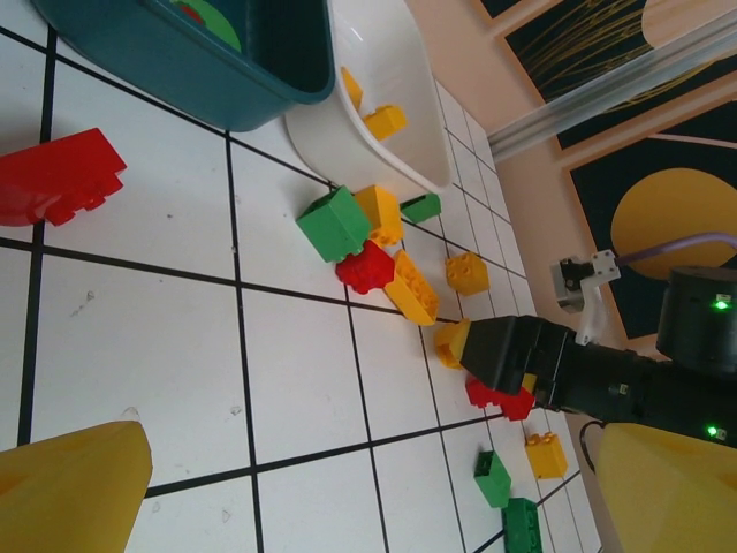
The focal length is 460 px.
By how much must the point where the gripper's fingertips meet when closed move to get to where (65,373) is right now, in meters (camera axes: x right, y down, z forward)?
(-0.119, 0.003, 0.083)

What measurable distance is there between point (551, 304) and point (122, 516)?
77.6 cm

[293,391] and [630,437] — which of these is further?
[293,391]

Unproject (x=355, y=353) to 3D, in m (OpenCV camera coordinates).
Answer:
(-0.008, 0.053, 0.327)

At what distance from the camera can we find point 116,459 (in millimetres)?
83

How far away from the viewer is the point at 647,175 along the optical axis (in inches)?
28.60

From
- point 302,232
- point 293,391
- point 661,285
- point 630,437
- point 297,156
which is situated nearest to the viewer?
point 630,437

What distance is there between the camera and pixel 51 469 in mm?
70

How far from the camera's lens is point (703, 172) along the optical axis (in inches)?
26.89

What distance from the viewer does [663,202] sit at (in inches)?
27.83

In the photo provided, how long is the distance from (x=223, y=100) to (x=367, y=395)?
0.21 m

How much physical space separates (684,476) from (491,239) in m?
0.62

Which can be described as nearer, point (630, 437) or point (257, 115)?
point (630, 437)

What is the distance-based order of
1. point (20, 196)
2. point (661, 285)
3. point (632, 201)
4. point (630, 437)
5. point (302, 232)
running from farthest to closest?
1. point (632, 201)
2. point (661, 285)
3. point (302, 232)
4. point (20, 196)
5. point (630, 437)

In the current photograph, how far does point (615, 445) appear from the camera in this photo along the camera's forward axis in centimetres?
8.8

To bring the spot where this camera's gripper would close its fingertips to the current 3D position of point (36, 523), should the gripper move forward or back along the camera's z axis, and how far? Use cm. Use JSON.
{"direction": "back", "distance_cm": 3.0}

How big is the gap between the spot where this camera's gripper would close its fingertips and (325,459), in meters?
0.19

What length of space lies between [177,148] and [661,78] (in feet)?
2.58

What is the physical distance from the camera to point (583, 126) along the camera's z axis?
80.0 cm

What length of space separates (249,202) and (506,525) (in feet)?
1.21

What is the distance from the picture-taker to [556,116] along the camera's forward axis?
0.81 meters

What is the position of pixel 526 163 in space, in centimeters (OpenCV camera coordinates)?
(30.0, -21.7, 84.9)

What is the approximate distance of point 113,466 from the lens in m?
0.08

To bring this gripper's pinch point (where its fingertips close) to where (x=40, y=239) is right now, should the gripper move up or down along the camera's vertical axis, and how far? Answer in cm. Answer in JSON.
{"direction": "up", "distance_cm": 5.1}

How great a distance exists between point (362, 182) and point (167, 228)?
16.9 cm

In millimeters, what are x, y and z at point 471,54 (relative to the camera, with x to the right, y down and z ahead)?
(155, -330, 665)

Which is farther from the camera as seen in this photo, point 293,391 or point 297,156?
point 297,156
